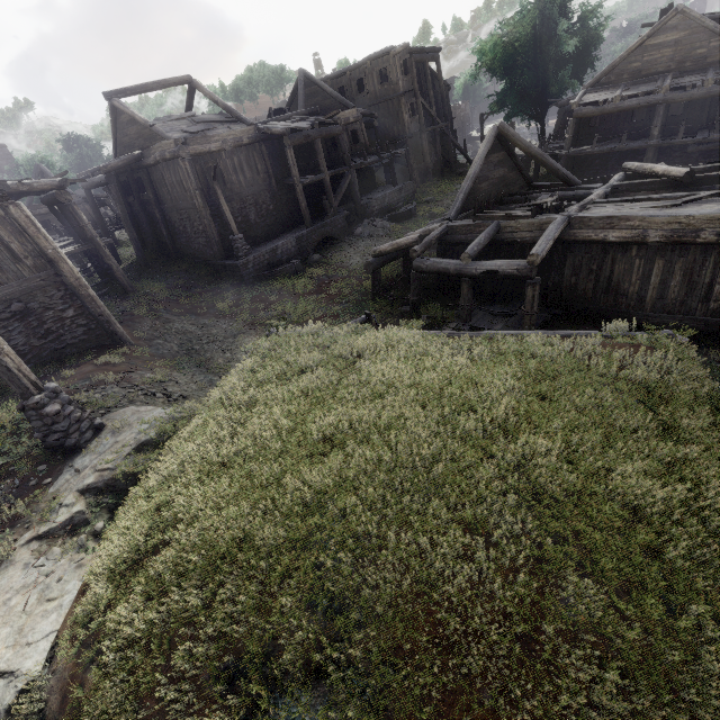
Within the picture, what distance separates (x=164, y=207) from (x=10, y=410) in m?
16.5

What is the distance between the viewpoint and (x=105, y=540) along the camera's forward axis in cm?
531

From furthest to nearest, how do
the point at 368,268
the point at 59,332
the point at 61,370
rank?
the point at 368,268, the point at 59,332, the point at 61,370

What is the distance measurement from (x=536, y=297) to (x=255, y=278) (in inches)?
551

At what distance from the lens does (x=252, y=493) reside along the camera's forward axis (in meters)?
4.59

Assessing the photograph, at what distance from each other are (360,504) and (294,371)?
3043mm

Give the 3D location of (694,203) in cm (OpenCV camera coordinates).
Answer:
(1012, -474, 1088)

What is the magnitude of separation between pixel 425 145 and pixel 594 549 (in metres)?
34.6

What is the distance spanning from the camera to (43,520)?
5.86 m

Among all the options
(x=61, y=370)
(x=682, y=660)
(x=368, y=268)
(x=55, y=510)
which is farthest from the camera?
(x=368, y=268)

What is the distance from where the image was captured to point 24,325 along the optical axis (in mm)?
11141

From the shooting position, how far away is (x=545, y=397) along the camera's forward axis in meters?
4.99

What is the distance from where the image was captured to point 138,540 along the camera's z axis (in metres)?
4.61

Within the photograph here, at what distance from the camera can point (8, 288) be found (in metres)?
10.7

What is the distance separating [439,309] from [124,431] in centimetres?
1129

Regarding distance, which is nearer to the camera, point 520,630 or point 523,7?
point 520,630

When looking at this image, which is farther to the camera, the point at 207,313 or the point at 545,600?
the point at 207,313

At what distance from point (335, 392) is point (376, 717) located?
145 inches

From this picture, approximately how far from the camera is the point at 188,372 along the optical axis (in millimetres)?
12531

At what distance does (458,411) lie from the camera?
16.2 feet

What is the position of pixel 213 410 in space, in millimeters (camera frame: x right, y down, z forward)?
(-2574, 878, 6312)

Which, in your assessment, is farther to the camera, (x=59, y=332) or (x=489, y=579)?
(x=59, y=332)

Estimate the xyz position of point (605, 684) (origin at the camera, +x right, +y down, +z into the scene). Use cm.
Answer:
(188, 248, 275)
